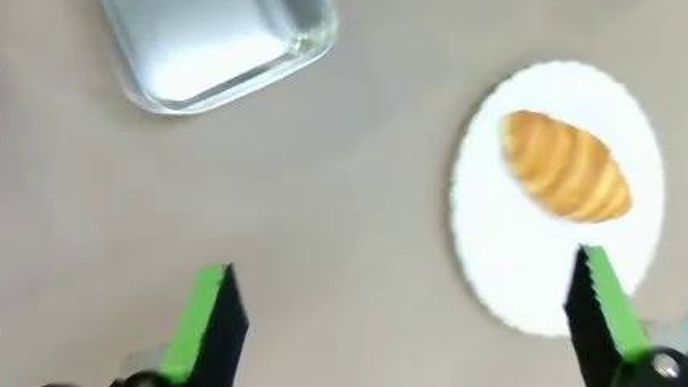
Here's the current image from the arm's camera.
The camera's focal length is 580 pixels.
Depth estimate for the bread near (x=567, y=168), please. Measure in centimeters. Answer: 41.4 cm
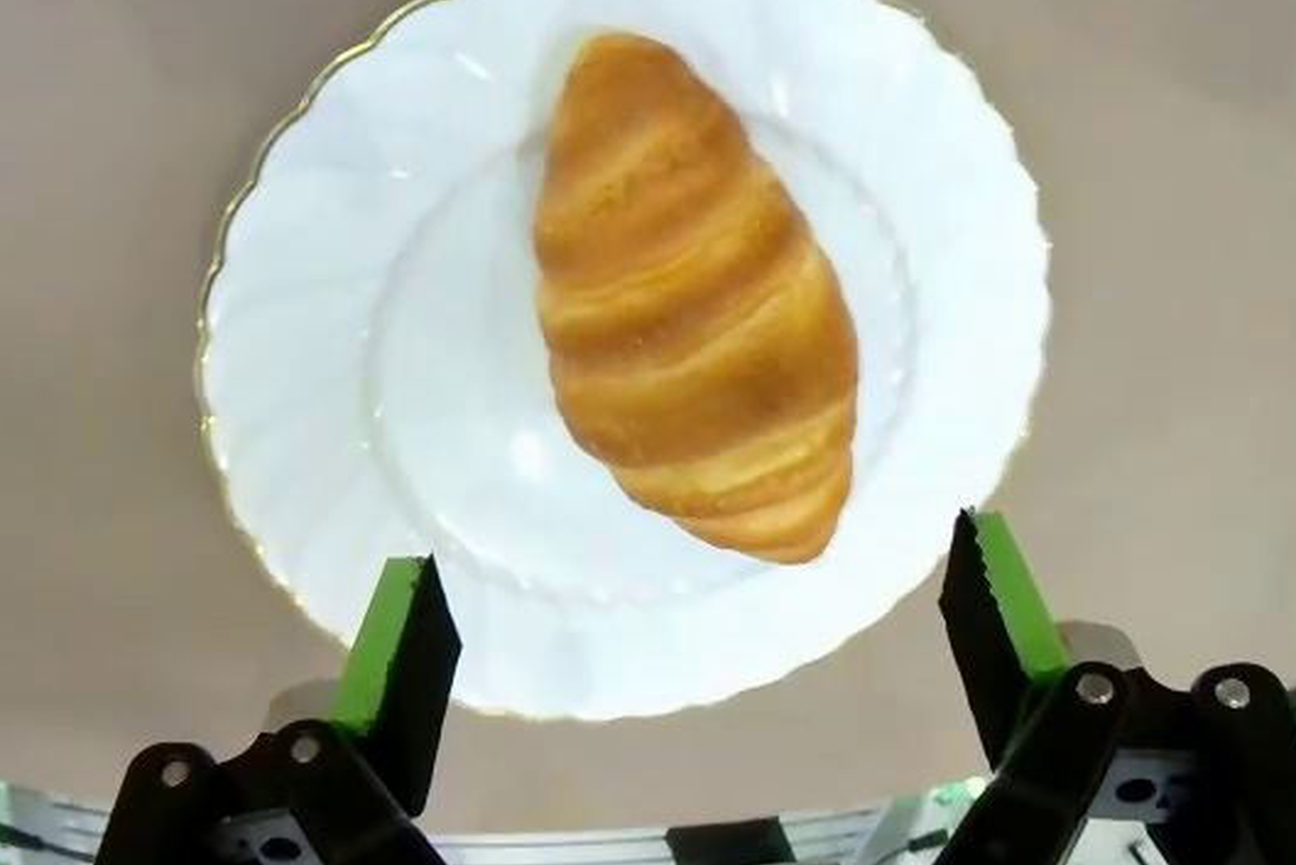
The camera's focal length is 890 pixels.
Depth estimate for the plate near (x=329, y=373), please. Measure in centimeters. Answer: 20.1 cm
